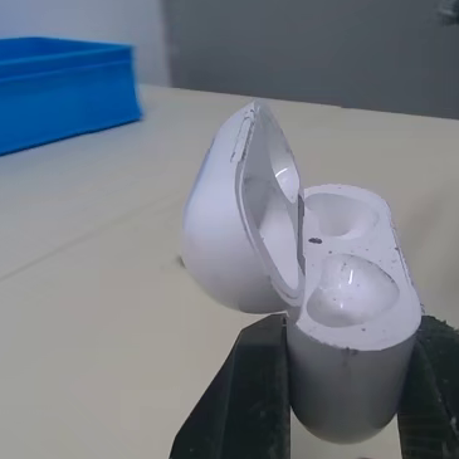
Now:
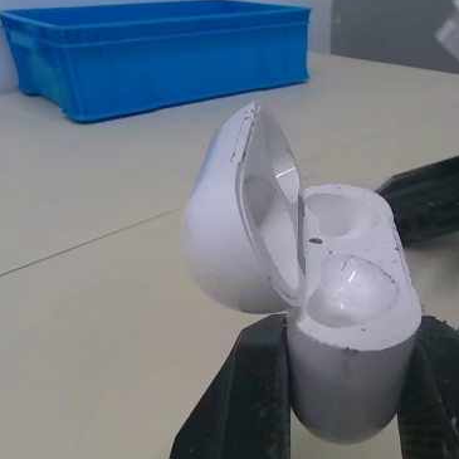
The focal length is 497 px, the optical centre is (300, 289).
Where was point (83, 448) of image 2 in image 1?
out of view
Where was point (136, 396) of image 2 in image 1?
out of view
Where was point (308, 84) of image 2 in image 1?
[144, 122]
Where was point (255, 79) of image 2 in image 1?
[84, 122]
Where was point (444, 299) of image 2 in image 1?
hidden
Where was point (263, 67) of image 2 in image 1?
[90, 108]
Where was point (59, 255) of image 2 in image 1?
out of view
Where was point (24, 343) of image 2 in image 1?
out of view
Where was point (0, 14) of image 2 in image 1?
out of view
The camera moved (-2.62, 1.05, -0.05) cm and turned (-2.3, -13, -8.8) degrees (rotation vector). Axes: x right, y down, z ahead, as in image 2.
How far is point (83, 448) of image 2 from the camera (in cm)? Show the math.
Same point in image 1: out of view, so can't triangulate
Depth: about 15.3 cm
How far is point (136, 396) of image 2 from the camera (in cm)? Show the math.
Same point in image 1: out of view, so can't triangulate
Depth: about 17.1 cm
